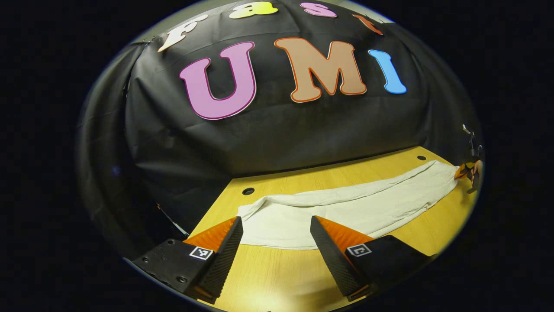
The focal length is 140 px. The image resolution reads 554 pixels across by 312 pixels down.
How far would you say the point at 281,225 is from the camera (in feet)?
1.066

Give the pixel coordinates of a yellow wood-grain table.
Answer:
(277, 277)

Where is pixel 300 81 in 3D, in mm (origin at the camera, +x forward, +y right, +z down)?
(392, 79, -292)

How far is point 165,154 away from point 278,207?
52.6 centimetres

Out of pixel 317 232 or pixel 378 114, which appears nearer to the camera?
pixel 317 232

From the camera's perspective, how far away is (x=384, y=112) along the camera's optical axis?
1.387 ft

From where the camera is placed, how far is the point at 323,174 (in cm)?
53.6

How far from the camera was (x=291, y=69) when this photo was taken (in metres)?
0.370

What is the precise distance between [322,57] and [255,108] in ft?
1.079

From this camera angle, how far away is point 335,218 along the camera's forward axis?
302 mm

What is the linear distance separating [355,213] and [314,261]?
17.4cm

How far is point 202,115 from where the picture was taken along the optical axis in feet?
1.422

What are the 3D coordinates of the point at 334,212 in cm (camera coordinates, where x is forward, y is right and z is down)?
(32.4, 15.5, 16.3)

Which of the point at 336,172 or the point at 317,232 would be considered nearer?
the point at 317,232

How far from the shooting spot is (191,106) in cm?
41.3

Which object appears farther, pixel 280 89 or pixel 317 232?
pixel 280 89

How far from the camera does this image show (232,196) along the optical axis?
51.9cm

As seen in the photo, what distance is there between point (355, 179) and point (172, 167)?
2.479 feet
